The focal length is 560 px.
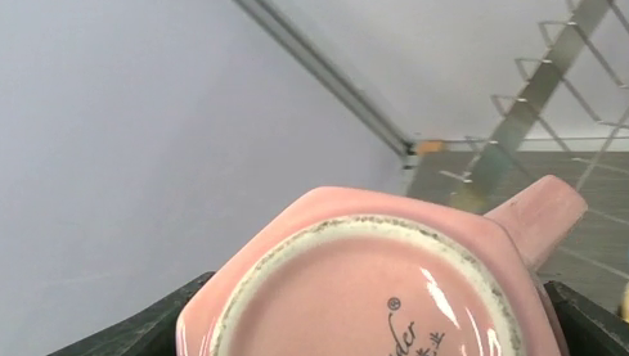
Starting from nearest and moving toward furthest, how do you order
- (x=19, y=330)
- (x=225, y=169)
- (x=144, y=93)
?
1. (x=19, y=330)
2. (x=144, y=93)
3. (x=225, y=169)

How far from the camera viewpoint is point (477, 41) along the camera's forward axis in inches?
27.29

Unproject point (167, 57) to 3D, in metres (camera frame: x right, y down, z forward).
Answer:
(-0.187, -0.156, 0.774)

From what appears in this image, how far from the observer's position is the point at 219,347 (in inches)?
3.45

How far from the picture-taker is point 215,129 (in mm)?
816

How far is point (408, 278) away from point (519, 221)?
0.179ft

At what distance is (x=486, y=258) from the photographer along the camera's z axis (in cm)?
8.9

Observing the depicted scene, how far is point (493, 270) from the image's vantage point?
0.09 m

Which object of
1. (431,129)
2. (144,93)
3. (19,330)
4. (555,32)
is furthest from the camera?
(431,129)

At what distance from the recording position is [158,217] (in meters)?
0.77

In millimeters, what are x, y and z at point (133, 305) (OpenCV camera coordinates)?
(-233, 168, 753)

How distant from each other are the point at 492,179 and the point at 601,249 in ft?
1.21

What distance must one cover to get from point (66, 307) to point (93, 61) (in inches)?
11.76

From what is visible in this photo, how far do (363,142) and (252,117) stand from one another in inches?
8.69

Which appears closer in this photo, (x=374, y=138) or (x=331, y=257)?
(x=331, y=257)

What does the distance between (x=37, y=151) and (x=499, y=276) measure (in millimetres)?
692

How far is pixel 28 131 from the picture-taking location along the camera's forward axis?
68.2 centimetres

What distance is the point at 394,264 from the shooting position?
8.8cm

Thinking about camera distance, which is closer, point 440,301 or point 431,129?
point 440,301

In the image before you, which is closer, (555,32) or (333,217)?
(333,217)

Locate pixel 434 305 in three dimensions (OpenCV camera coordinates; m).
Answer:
(0.019, 0.020, 0.085)

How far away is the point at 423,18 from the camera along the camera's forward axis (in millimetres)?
706

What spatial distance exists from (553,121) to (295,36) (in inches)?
15.73
